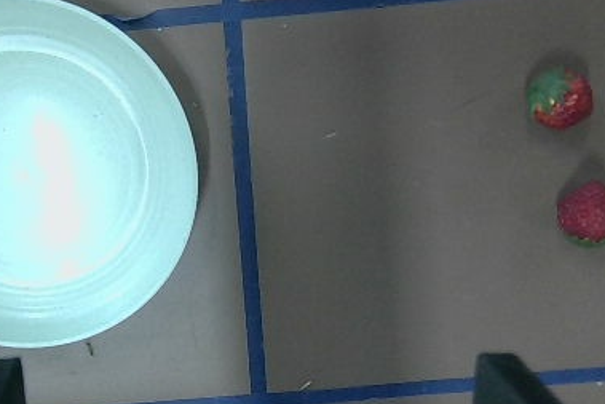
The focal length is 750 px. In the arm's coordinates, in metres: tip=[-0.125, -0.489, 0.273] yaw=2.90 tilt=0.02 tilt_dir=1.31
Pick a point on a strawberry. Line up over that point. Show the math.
Strawberry: at (588, 214)
Where the gripper would land: (225, 148)
Offset right in the image: about 0.196 m
Offset up in the image: about -0.035 m
Image right, in the arm's axes = (cos(yaw), sin(yaw)) = (cos(2.90), sin(2.90)) = (-0.971, 0.239)
Image up, in the arm's axes = (-sin(yaw), cos(yaw)) = (-0.239, -0.971)
Move = offset right * image right + offset up * image up = 0.196 * (-0.971, 0.239) + (-0.035) * (-0.239, -0.971) = (-0.182, 0.081) m
New position = tip + move = (-0.125, -0.489) + (-0.182, 0.081) = (-0.307, -0.408) m
Length of the move = sqrt((-0.182)^2 + 0.081^2) = 0.199 m
Lined up already (within 0.02 m)? 0.199 >= 0.02, so no
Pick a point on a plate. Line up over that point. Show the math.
Plate: at (16, 155)
Where the gripper would land: (225, 148)
Offset right in the image: about -0.119 m
Offset up in the image: about -0.003 m
Image right, in the arm's axes = (cos(yaw), sin(yaw)) = (cos(2.90), sin(2.90)) = (-0.971, 0.239)
Image up, in the arm's axes = (-sin(yaw), cos(yaw)) = (-0.239, -0.971)
Move = offset right * image right + offset up * image up = -0.119 * (-0.971, 0.239) + (-0.003) * (-0.239, -0.971) = (0.116, -0.026) m
New position = tip + move = (-0.125, -0.489) + (0.116, -0.026) = (-0.009, -0.515) m
Length of the move = sqrt(0.116^2 + (-0.026)^2) = 0.119 m
Lined up already (within 0.02 m)? 0.119 >= 0.02, so no
